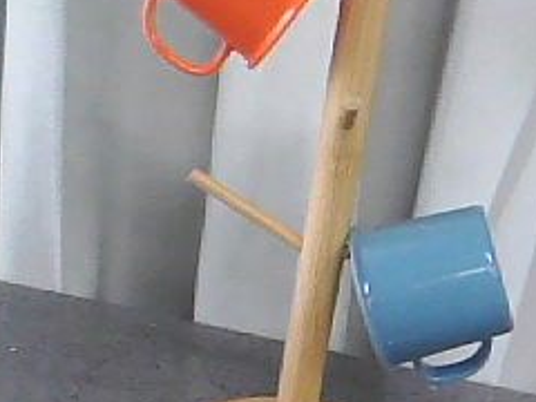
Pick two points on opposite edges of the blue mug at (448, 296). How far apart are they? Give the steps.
Physical span ≈ 6.8 cm
Edge pixels: (363, 314), (503, 285)
Span in pixels = √((503 - 363)² + (314 - 285)²) = 143 px
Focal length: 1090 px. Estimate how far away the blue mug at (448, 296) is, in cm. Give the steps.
Distance = focal length · physical span / span in pixels = 1090 · 6.8 / 143 = 51.8 cm
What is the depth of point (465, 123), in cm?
64.0
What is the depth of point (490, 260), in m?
0.515
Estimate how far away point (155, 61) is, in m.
0.681
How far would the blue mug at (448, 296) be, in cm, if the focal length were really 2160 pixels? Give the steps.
Distance = focal length · physical span / span in pixels = 2160 · 6.8 / 143 = 102.7 cm
